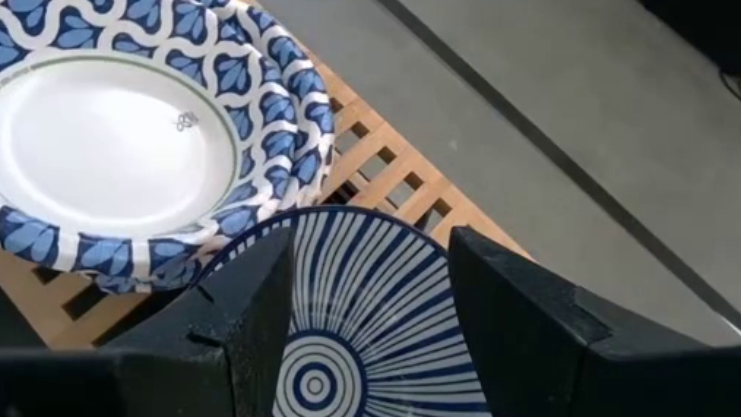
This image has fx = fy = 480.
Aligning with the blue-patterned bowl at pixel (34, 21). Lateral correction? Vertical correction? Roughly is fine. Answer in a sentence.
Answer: Lining the jaws up with the blue-patterned bowl at pixel (34, 21) requires a translation of 18 centimeters left and 4 centimeters up.
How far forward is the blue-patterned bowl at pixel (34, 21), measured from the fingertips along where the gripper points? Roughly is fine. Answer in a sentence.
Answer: Looking down the gripper's axis, the fingertips are behind the blue-patterned bowl at pixel (34, 21) by 18 centimeters.
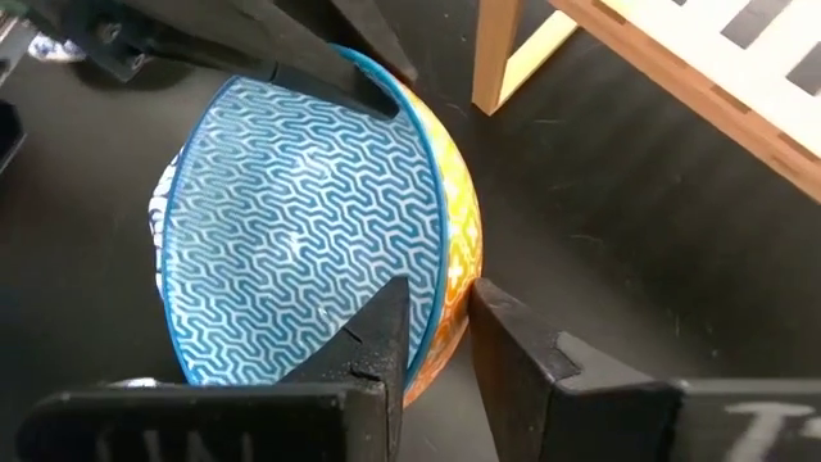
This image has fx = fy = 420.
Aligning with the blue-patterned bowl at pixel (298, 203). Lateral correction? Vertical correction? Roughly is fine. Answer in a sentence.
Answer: Lining the jaws up with the blue-patterned bowl at pixel (298, 203) requires a translation of 5 centimeters left and 1 centimeter up.
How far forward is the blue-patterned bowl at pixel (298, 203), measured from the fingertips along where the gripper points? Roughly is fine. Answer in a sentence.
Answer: Looking down the gripper's axis, the fingertips are behind the blue-patterned bowl at pixel (298, 203) by 4 centimeters.
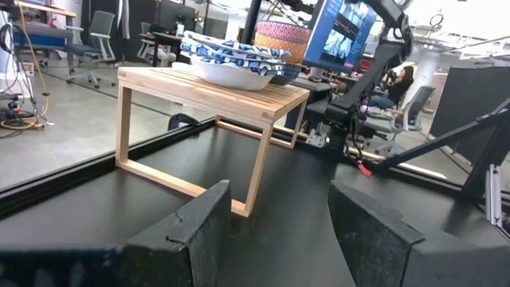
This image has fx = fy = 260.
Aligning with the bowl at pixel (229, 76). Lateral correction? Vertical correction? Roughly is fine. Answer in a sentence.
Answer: Lining the jaws up with the bowl at pixel (229, 76) requires a translation of 5 centimeters left and 2 centimeters up.
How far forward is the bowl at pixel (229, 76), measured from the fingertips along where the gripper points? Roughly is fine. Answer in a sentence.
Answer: Looking down the gripper's axis, the fingertips are behind the bowl at pixel (229, 76) by 31 centimeters.
